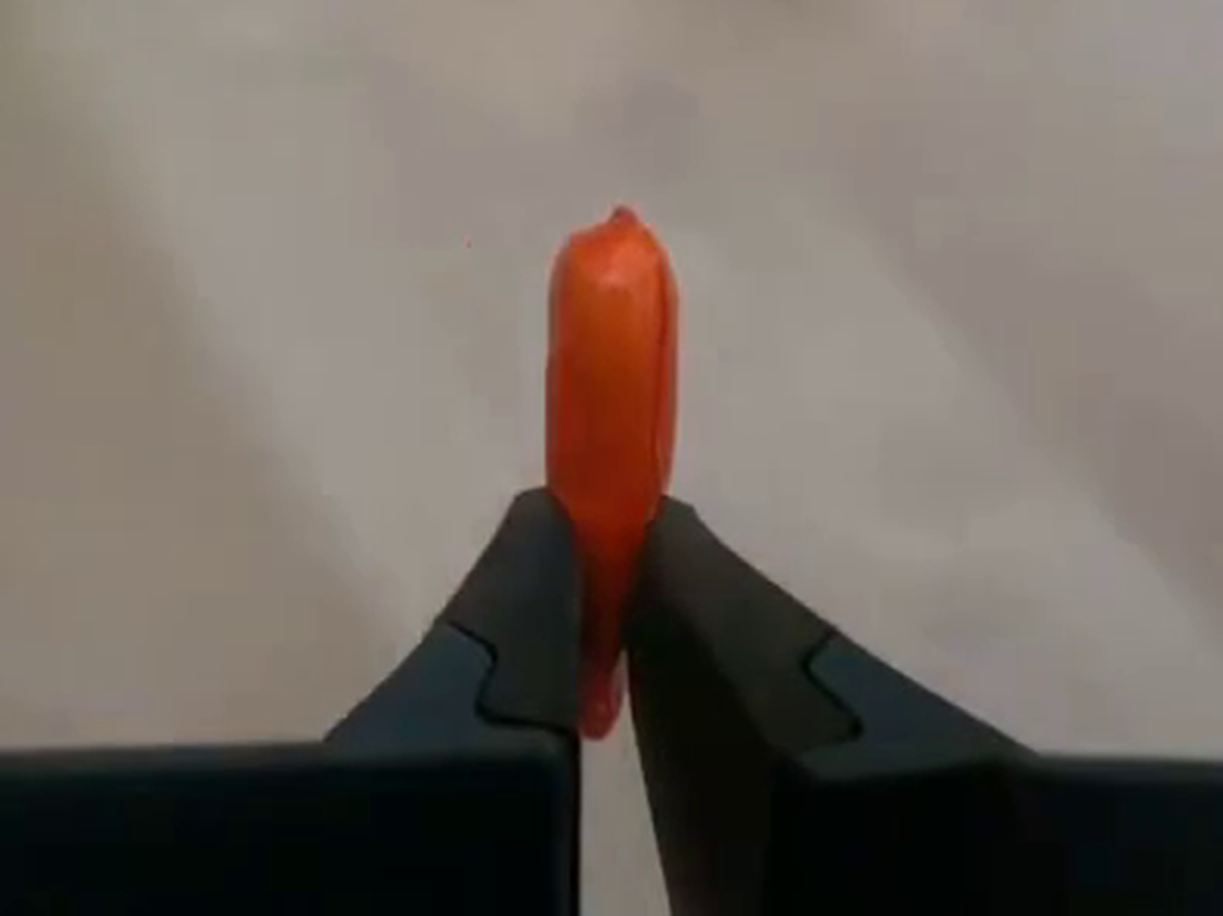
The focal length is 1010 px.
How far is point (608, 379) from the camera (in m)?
0.095
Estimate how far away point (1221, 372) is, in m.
0.211
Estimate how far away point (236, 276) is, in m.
0.252
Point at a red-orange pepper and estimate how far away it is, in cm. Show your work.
Pixel: (611, 422)
Endpoints: (546, 473), (670, 473)
Size in the image = 670 - 546 = 124 px
Actual size: about 1.2 cm
Depth = focal length * actual size / size in the image = 1010 * 1.2 / 124 = 9.8 cm
